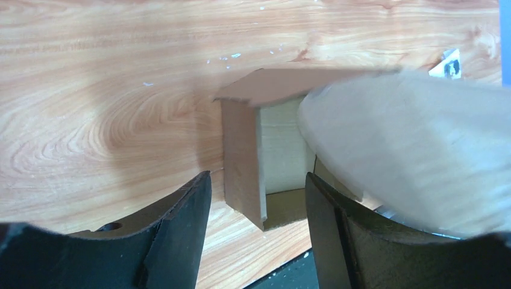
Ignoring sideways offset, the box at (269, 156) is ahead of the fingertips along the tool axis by 71 millimetres.
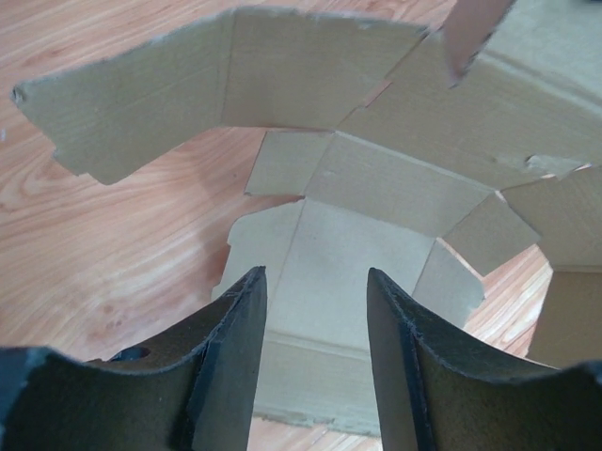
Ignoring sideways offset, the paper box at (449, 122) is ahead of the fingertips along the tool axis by 60 millimetres.
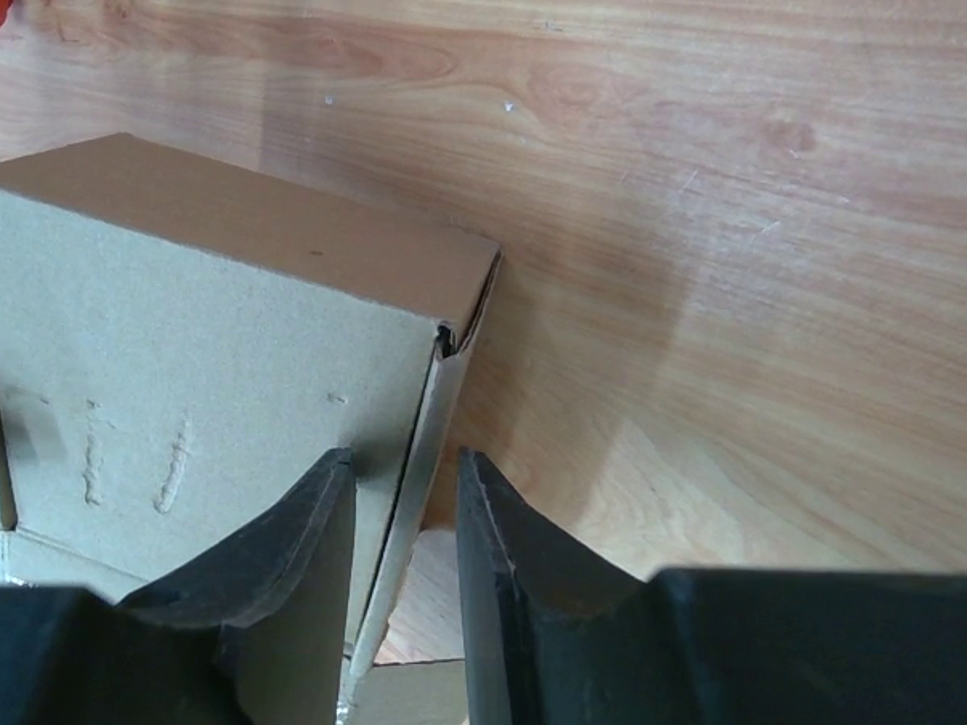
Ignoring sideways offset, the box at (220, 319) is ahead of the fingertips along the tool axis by 17 millimetres.
